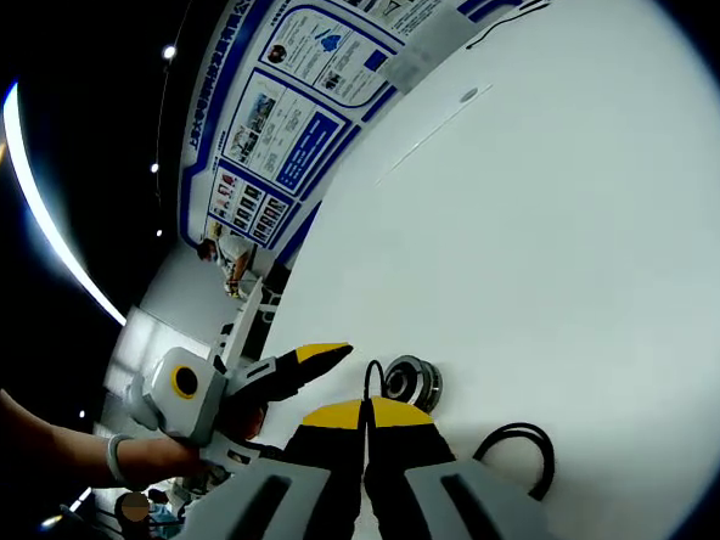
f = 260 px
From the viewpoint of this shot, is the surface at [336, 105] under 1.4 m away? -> no
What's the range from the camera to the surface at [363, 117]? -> approx. 1.94 m
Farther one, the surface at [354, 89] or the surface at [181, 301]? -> the surface at [181, 301]
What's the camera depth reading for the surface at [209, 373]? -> approx. 0.18 m
